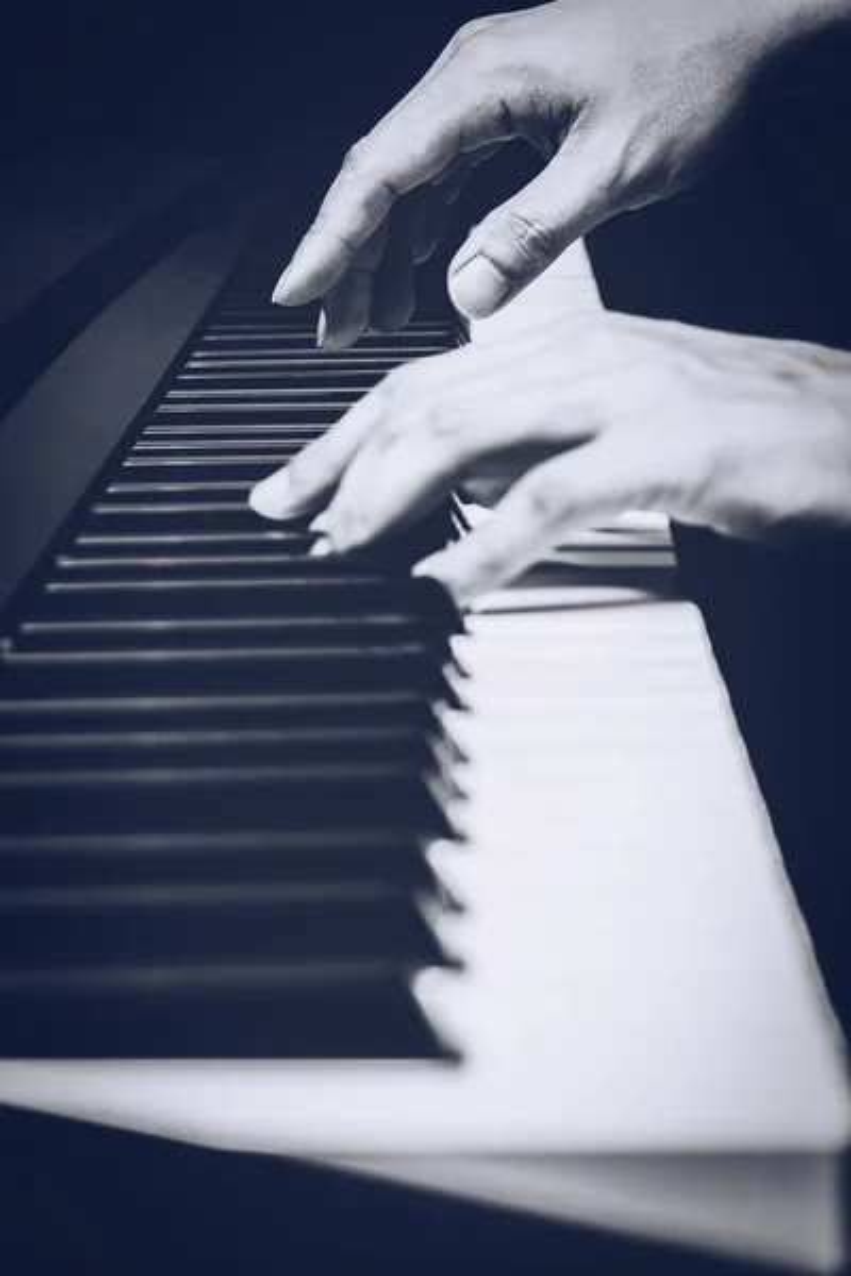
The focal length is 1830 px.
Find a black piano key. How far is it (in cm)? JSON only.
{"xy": [228, 632], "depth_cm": 39.2}
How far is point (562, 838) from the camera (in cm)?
34.5
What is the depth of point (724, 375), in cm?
42.9
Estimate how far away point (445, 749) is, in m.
0.365
